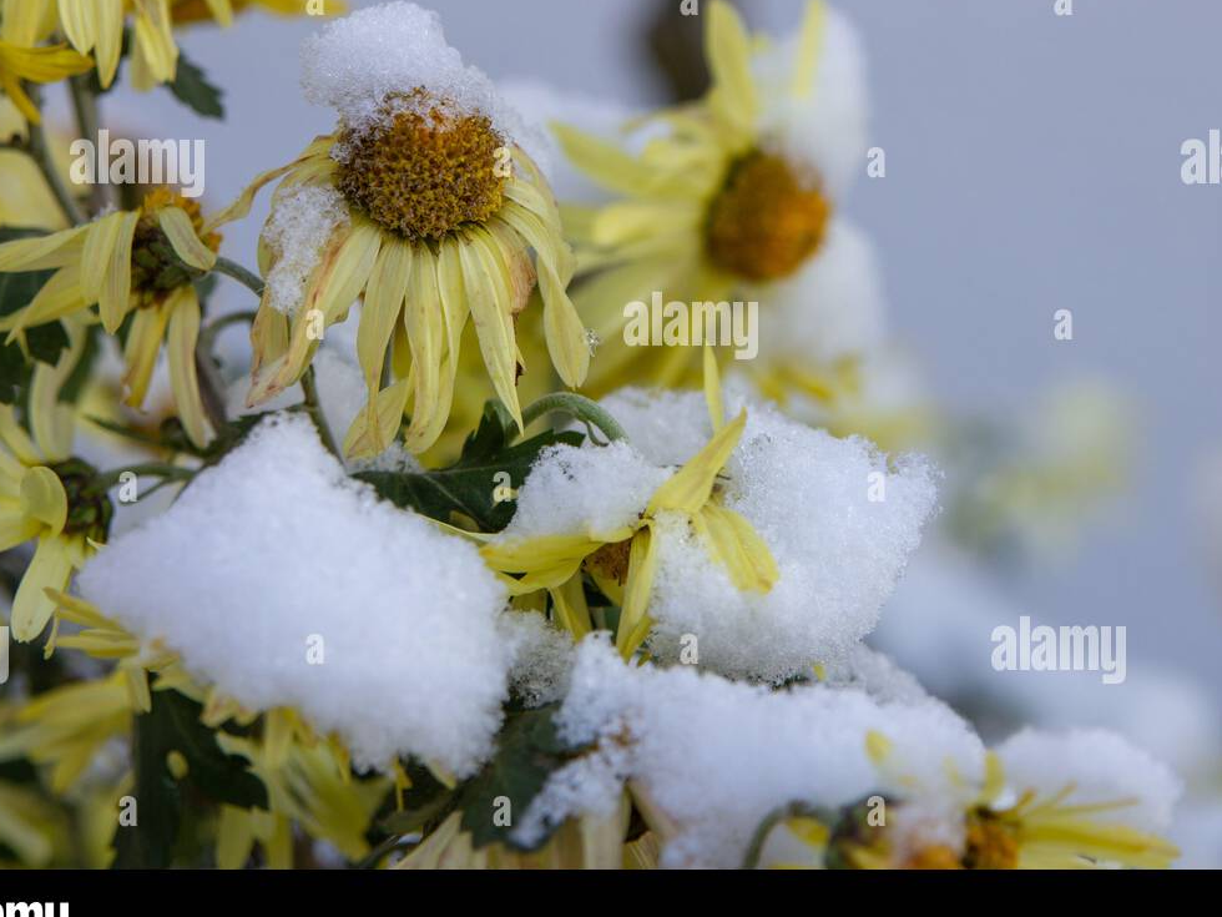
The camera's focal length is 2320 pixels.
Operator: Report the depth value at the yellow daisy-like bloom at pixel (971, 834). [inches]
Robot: Around 9.7 in.
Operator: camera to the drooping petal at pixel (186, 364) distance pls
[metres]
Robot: I'd say 0.287 m.
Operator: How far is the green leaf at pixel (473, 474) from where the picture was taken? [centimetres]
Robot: Close to 27.1 cm.
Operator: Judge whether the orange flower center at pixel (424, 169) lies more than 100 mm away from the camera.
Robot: Yes
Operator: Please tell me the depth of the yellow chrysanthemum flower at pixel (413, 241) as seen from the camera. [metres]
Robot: Looks like 0.277 m.
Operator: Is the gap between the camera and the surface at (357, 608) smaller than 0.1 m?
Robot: No
